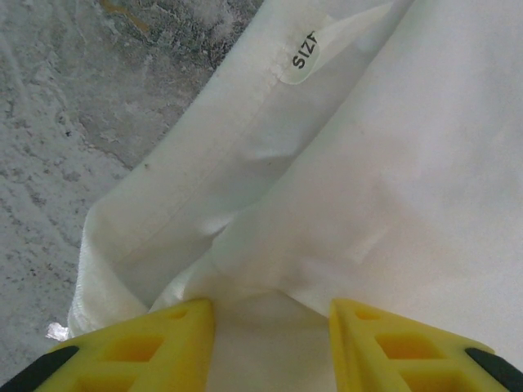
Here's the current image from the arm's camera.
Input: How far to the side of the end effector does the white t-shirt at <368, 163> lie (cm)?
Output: 2.9 centimetres to the right.
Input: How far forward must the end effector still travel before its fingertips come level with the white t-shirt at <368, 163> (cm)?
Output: 2.1 centimetres.
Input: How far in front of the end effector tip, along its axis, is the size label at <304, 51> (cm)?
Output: 3.2 centimetres.
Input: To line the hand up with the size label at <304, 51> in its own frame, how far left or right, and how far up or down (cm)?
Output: 1.0 centimetres to the right; 7.0 centimetres up.
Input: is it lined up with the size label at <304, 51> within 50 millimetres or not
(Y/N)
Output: N.
